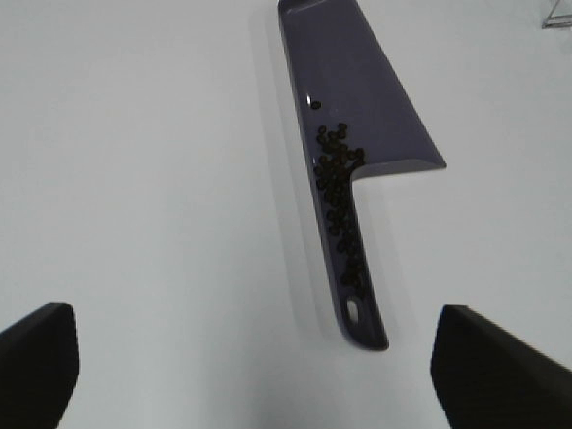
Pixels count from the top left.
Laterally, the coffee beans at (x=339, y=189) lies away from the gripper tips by 2.7in right.
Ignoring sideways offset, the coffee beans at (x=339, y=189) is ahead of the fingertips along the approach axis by 10.7in.
